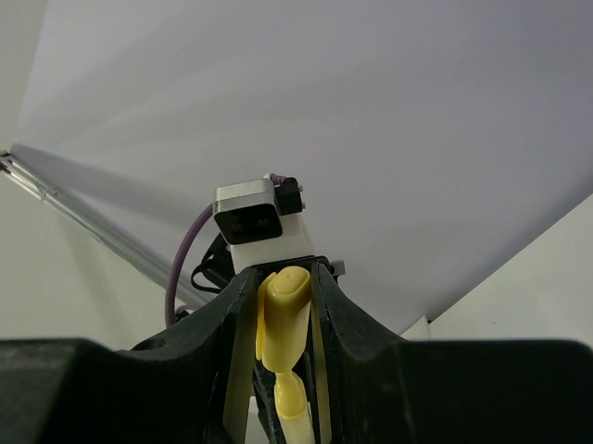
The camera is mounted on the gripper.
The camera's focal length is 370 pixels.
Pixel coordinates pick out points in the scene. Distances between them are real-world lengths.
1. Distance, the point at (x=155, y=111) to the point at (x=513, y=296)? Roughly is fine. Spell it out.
Twenty-five inches
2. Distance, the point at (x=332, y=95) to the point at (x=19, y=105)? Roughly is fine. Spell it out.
Twenty-three inches
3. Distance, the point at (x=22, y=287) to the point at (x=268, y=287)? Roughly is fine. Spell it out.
Thirty-seven inches
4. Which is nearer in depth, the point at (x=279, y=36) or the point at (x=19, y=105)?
The point at (x=279, y=36)
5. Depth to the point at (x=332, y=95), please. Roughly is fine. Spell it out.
Twenty-three inches
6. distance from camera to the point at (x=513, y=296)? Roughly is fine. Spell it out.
Twenty-one inches
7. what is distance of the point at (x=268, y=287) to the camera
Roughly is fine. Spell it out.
Five inches
